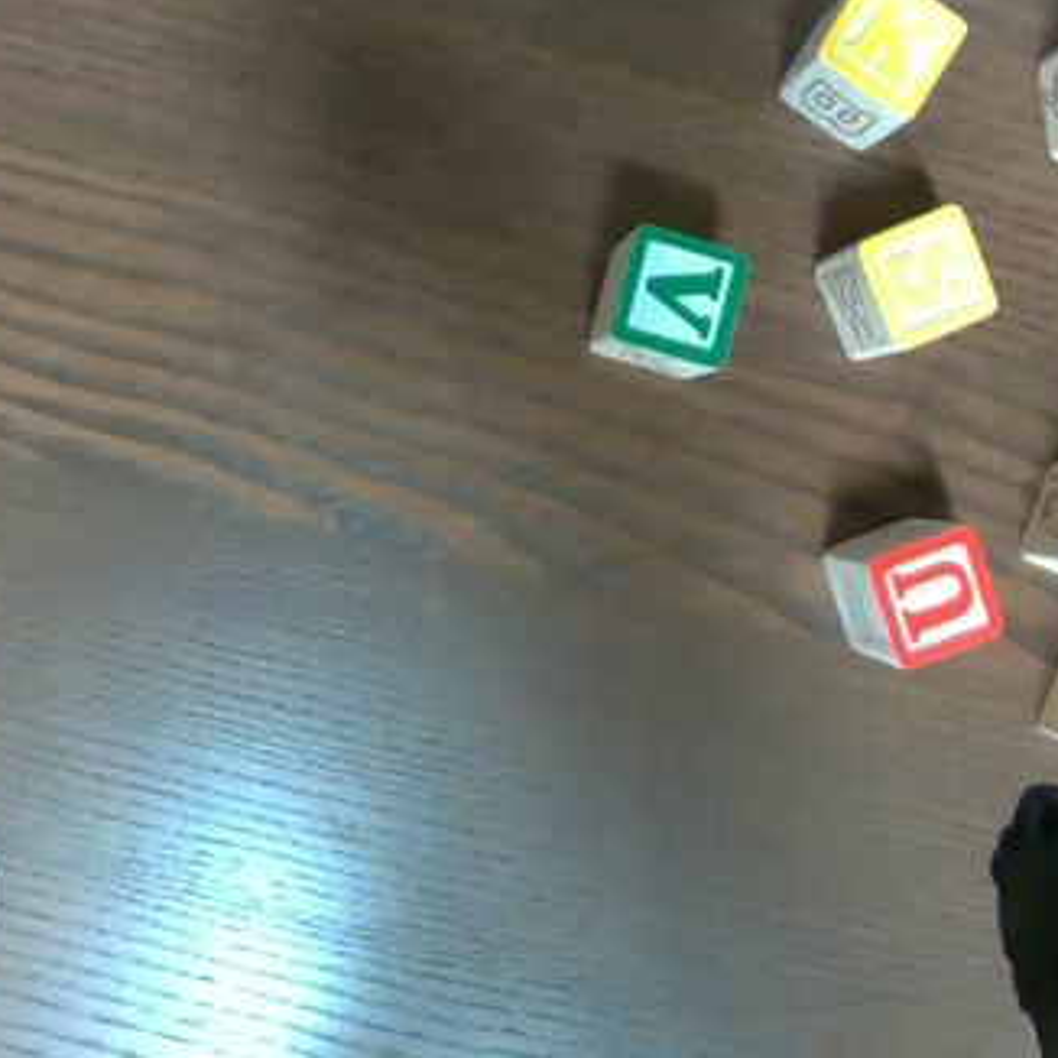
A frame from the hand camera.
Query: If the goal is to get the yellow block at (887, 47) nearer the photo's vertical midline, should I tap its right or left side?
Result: right
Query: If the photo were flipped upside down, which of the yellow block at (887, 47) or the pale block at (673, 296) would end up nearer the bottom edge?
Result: the yellow block
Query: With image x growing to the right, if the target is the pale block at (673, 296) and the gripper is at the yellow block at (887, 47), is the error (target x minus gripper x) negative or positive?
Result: negative
